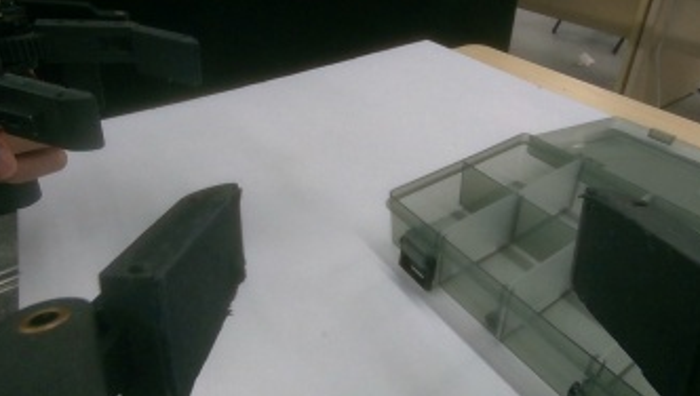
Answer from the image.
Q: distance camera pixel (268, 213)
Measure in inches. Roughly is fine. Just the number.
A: 13
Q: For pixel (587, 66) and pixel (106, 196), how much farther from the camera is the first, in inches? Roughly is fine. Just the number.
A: 73
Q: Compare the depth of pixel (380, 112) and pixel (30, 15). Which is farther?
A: pixel (380, 112)
